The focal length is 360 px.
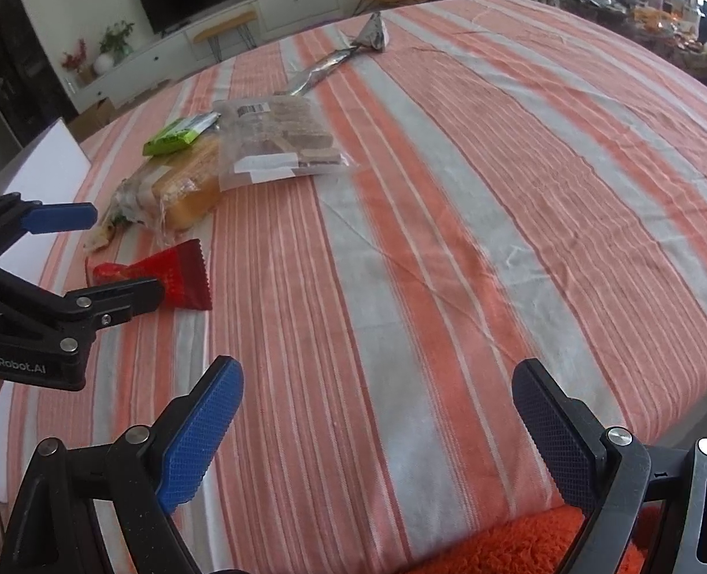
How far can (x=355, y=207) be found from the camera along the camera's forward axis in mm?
226

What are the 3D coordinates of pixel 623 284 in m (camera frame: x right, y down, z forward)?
(0.143, 0.001, 0.151)

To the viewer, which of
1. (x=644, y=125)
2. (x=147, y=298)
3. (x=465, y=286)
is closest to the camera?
(x=147, y=298)

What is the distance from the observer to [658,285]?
0.14 metres

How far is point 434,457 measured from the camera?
135 mm

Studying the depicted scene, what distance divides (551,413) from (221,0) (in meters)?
3.09

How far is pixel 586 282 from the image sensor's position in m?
0.16

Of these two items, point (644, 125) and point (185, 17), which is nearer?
point (644, 125)

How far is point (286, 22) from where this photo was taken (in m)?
2.11

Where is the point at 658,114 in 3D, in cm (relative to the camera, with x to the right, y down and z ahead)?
(29.1, -15.9, 21.5)

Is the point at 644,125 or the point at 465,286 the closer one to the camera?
the point at 465,286

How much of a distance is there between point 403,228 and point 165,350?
0.542ft

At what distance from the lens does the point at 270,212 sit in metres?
0.24

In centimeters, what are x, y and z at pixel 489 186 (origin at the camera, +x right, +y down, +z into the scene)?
(8.7, -6.3, 20.9)

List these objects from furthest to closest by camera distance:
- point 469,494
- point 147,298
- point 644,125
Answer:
point 644,125
point 147,298
point 469,494

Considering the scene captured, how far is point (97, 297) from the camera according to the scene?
124 mm

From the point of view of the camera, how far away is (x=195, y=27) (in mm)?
1942

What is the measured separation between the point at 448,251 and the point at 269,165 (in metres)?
0.13

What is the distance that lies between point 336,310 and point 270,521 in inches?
4.39

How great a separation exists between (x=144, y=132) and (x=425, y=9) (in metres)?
0.52

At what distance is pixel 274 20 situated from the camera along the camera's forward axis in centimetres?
207.5

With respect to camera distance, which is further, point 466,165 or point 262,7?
point 262,7

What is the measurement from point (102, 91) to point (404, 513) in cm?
330.1
